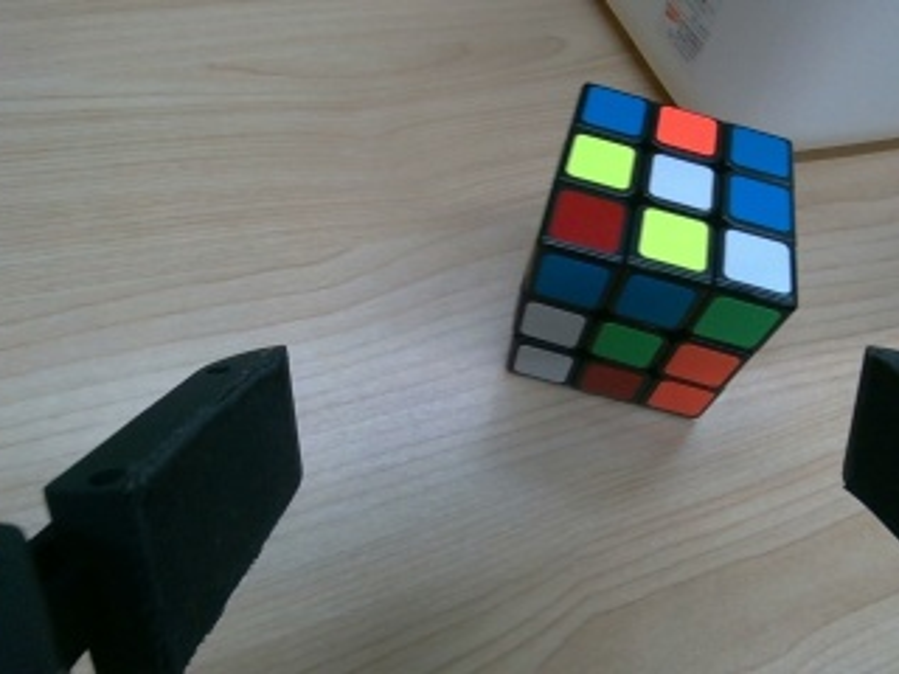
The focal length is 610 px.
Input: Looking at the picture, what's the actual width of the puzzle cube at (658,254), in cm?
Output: 5.5cm
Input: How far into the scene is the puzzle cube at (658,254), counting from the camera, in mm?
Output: 127mm
